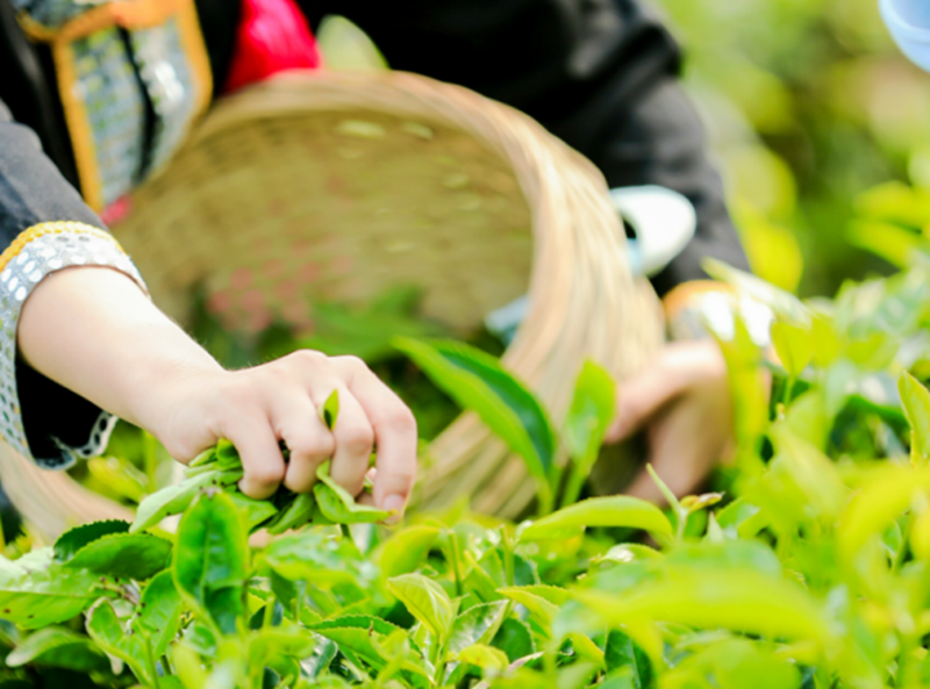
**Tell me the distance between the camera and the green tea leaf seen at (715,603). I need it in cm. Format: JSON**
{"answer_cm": 45}

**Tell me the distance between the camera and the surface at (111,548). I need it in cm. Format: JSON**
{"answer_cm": 59}

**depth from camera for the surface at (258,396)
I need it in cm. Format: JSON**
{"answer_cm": 60}

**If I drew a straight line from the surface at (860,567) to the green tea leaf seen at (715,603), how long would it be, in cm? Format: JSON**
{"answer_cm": 8}

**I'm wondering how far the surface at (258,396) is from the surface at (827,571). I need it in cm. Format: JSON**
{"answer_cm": 28}

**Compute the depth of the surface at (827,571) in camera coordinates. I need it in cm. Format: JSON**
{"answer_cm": 55}

